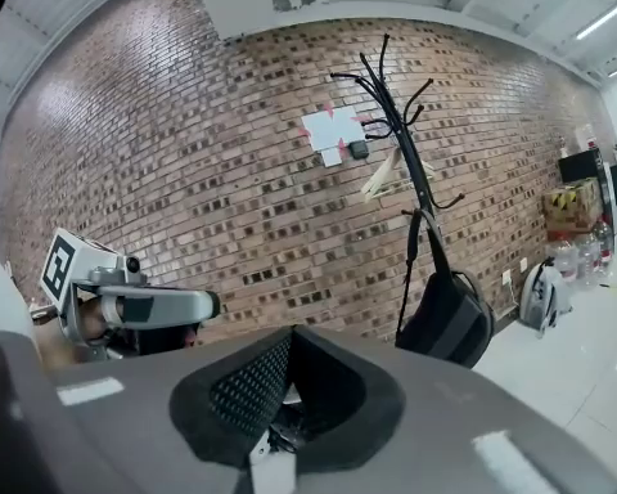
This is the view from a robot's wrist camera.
> Is point (192,75) nearer to the camera than point (148,324), or the other way round?
point (148,324)
> Locate a backpack and estimate the distance from the camera (centimeters). Not visible? Then just say "not visible".
(446,315), 53.1 centimetres
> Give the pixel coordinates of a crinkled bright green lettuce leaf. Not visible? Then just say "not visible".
not visible
